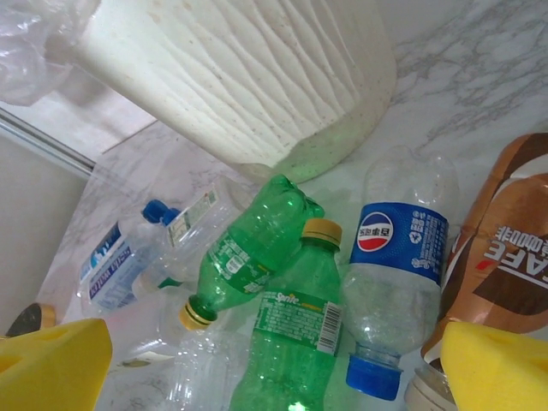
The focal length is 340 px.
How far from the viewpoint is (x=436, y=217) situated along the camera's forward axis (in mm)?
204

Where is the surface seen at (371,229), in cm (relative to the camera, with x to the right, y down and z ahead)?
(6.2, 1.4, 21.3)

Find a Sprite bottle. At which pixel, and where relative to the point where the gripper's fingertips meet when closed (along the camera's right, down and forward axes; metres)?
(292,330), offset (0.011, 0.042, 0.120)

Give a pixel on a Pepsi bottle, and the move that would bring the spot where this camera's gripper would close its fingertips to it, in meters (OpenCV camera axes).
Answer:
(401, 258), offset (0.074, -0.007, 0.103)

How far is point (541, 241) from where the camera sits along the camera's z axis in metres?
0.156

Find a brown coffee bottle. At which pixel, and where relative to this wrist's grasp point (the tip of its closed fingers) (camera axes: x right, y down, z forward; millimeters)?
(505, 239), offset (113, -21, 71)

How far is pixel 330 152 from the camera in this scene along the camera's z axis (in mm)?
319

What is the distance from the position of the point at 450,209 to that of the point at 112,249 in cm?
38.0

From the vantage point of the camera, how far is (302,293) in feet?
0.731

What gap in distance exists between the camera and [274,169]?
0.334 metres

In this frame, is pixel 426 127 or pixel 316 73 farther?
pixel 426 127

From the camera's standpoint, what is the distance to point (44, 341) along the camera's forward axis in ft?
0.249

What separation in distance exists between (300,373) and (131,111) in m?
0.635

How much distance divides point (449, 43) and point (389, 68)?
0.195 ft

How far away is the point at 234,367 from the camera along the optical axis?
29.5 cm

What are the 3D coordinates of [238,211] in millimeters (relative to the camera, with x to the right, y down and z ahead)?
(-33, 3, 316)

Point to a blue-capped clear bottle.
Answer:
(120,266)

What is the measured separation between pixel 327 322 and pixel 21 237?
30.30 inches

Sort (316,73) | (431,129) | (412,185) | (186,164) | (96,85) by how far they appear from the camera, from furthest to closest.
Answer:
1. (96,85)
2. (186,164)
3. (431,129)
4. (316,73)
5. (412,185)

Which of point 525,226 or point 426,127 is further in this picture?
point 426,127

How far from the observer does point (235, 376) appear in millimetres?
289
